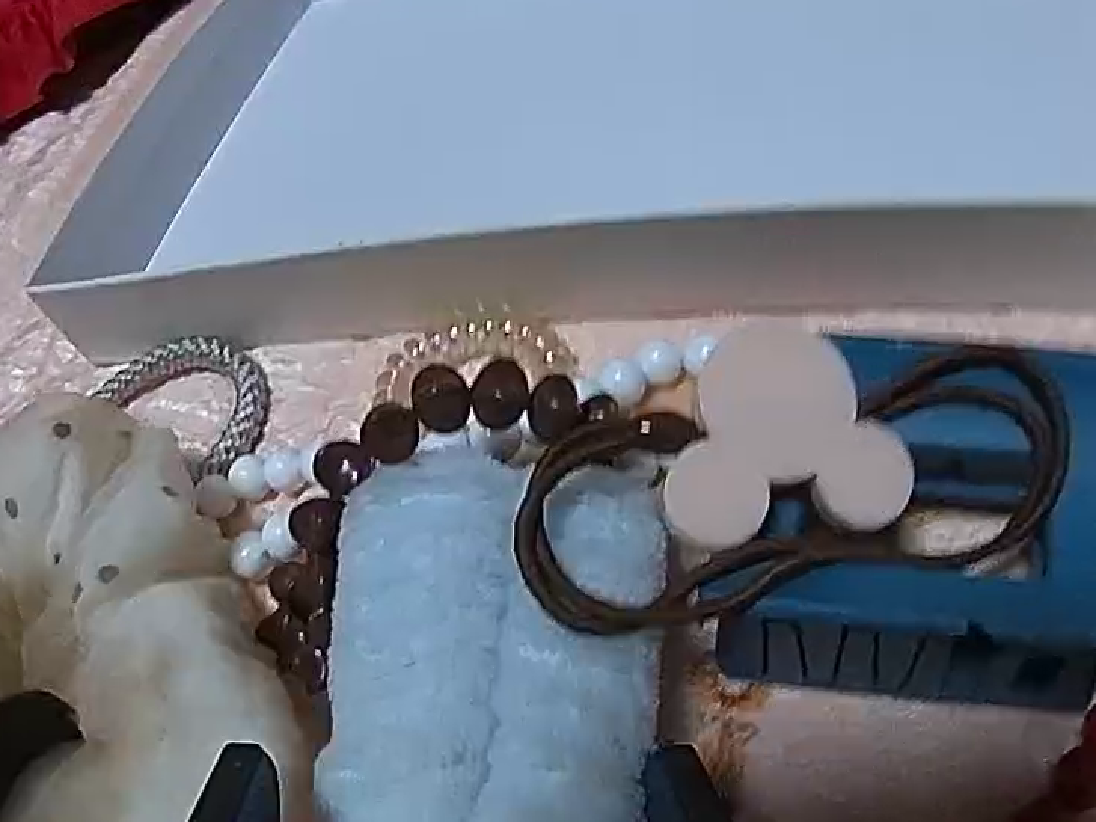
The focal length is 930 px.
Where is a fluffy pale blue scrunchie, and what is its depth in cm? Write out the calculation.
Pixel: (478, 772)
Endpoints: (331, 718), (648, 751)
Size in pixels = sqrt((648 - 331)**2 + (751 - 718)**2) = 319 px
Actual size ~ 4.3 cm
Depth = focal length * actual size / size in pixels = 930 * 4.3 / 319 = 12.5 cm
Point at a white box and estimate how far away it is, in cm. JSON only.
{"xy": [848, 65], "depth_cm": 20.5}
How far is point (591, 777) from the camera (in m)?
0.11
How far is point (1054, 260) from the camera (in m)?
0.14
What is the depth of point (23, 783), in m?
0.15
